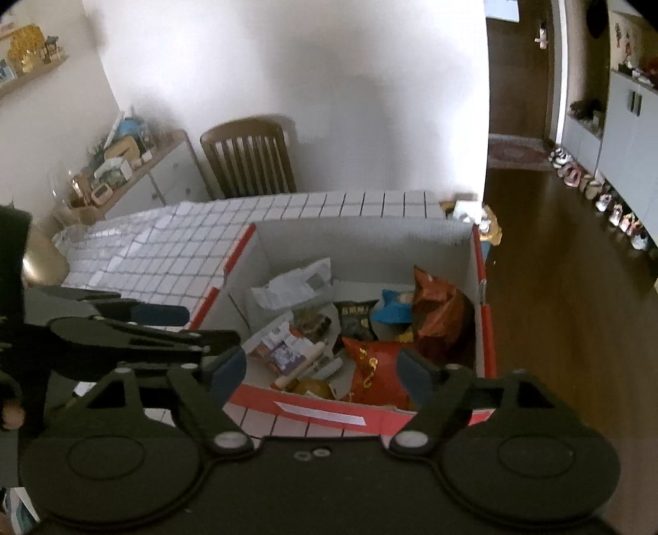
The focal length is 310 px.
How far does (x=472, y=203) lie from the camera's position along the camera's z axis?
1129 mm

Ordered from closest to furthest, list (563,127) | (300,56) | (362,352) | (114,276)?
(362,352)
(114,276)
(300,56)
(563,127)

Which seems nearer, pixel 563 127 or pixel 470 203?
pixel 470 203

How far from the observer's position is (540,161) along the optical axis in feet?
6.27

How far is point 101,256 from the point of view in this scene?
0.67 metres

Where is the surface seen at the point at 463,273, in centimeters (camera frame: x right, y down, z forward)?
(17.5, -1.1, 35.7)

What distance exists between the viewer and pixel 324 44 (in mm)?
851

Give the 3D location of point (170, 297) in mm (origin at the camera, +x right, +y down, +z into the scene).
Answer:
(-269, 27, 492)

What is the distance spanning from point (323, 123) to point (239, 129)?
0.35 metres

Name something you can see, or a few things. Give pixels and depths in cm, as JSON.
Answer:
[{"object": "bright red bag", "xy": [372, 371], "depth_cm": 26.2}, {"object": "wooden chair", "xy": [251, 161], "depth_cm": 124.7}, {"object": "open red-edged cardboard box", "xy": [479, 296], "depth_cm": 25.2}, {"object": "dark red bag", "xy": [436, 313], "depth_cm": 25.5}, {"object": "black bag", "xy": [356, 319], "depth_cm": 34.8}, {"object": "white bag", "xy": [296, 284], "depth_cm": 40.0}]

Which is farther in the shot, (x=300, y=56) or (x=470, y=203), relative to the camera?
(x=470, y=203)

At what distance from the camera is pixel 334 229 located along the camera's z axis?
0.37 meters

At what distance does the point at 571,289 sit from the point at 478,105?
0.97 m

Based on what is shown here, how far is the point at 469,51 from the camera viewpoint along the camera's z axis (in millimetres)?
750

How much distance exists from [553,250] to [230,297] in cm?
169.3

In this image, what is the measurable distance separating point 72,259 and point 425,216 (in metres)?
0.97

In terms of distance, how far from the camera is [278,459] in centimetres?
5.1

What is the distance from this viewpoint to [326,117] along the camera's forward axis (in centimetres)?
108.1
